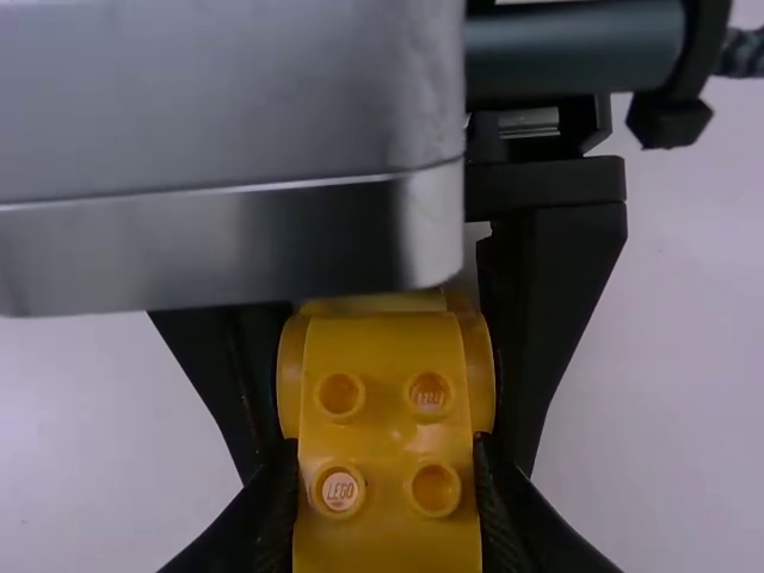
> Does pointing the jaws straight at the studded yellow block at (x=386, y=384) require an upward or a downward shift in the gripper camera image?
up
